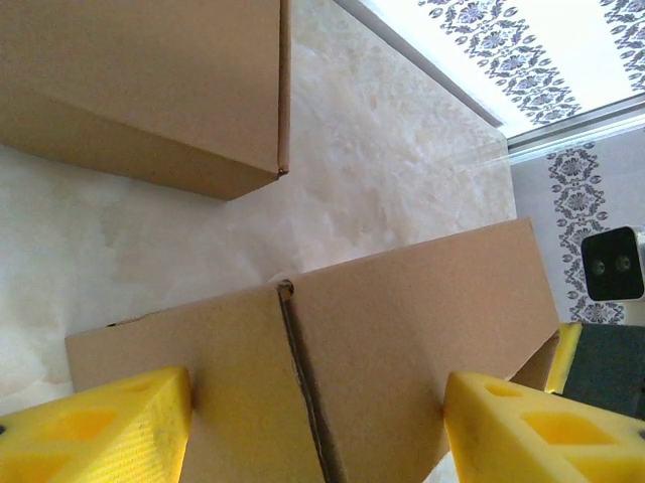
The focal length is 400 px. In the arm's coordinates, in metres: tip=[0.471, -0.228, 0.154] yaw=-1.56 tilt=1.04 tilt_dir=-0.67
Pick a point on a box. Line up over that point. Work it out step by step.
Box: at (320, 367)
Spot straight below the gripper: (319, 389)
Offset right in the image ≈ -0.016 m
Offset up in the image ≈ 0.005 m
Image right, in the arm's axes = (cos(yaw), sin(yaw)) = (cos(-1.56), sin(-1.56)) = (0.011, -1.000)
Image up, in the arm's axes = (-sin(yaw), cos(yaw)) = (1.000, 0.011)
Move = offset right · image right + offset up · image up = -0.016 · (0.011, -1.000) + 0.005 · (1.000, 0.011) = (0.005, 0.016) m
Goal = tip + move = (0.471, -0.228) + (0.005, 0.016) = (0.476, -0.212) m
Distance to move = √(0.005² + 0.016²) = 0.017 m
Lined up before moving (within 0.02 m)? 0.017 < 0.02, so yes
